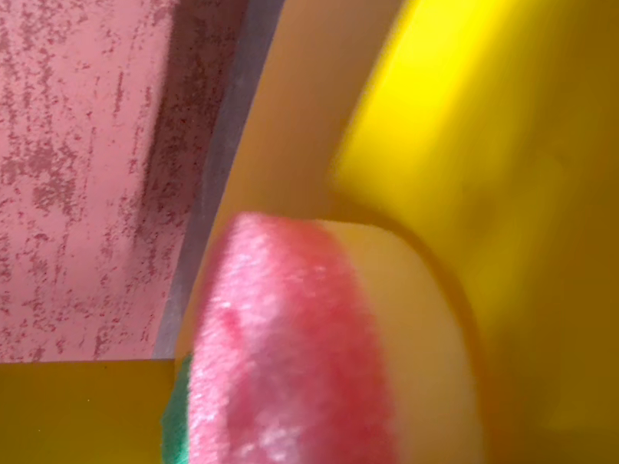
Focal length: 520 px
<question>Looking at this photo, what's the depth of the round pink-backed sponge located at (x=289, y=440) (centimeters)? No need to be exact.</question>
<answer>About 9 cm from the camera.</answer>
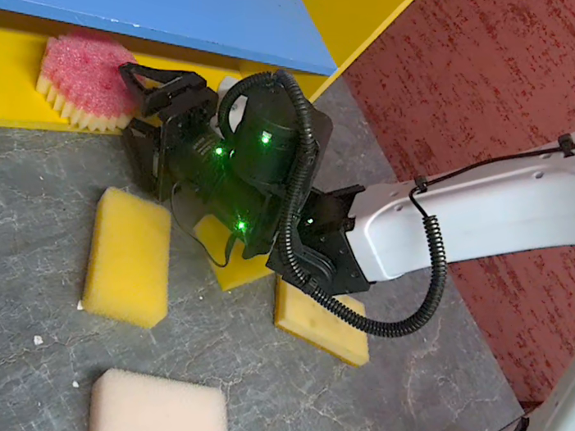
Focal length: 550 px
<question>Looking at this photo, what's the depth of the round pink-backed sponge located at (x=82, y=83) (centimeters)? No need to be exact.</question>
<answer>About 52 cm from the camera.</answer>
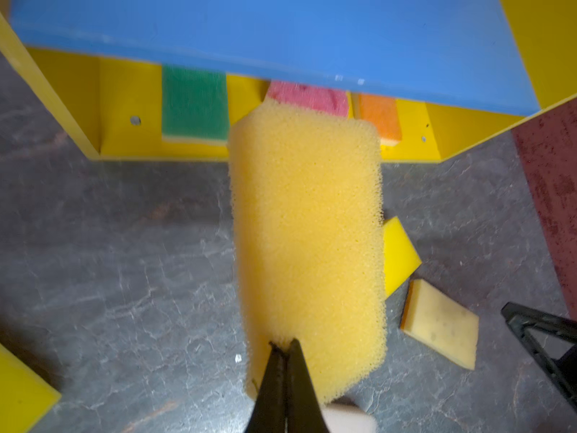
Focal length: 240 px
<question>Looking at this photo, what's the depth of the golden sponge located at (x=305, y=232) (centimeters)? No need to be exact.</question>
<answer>About 10 cm from the camera.</answer>
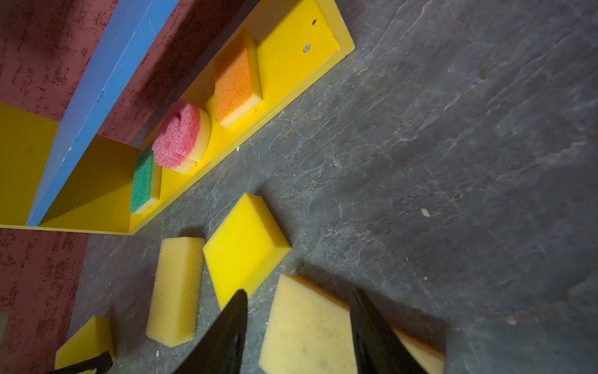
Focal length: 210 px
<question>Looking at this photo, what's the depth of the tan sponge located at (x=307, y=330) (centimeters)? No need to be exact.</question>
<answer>About 15 cm from the camera.</answer>
